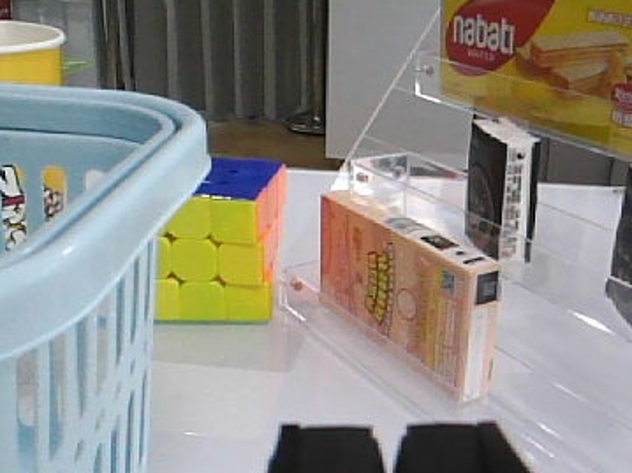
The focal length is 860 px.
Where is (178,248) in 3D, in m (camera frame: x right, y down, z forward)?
(-0.088, 0.008, 0.563)

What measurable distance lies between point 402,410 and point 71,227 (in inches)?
11.70

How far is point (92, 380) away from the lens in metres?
0.294

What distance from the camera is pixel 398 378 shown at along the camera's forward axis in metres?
0.519

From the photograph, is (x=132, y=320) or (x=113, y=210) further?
(x=132, y=320)

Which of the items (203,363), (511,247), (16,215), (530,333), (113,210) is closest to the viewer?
(113,210)

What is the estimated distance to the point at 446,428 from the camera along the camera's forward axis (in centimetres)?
11.0

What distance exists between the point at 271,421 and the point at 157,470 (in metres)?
0.070

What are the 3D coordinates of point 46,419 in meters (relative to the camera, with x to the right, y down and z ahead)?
(-0.079, 0.054, 0.261)

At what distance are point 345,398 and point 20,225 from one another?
0.678 ft

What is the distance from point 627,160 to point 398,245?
0.447ft

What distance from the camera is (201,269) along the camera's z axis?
0.567 metres

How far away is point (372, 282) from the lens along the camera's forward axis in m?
0.539

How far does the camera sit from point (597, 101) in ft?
1.557

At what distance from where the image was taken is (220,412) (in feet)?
1.600

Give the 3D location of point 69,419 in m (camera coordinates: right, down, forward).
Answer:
(-0.078, 0.058, 0.281)

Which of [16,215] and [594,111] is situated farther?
[594,111]

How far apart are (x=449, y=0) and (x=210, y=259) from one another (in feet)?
0.746

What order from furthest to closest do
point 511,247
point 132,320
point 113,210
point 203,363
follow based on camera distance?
point 203,363, point 511,247, point 132,320, point 113,210

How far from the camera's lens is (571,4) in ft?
1.560

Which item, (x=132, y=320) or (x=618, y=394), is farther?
(x=618, y=394)

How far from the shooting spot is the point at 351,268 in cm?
55.7

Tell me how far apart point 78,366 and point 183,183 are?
73 millimetres
